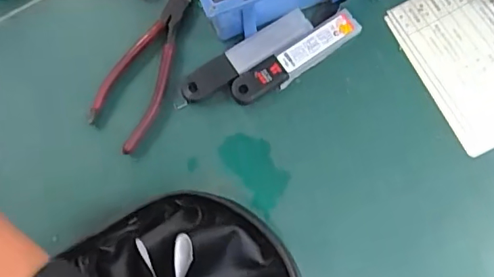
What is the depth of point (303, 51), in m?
0.449
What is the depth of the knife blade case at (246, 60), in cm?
45.3
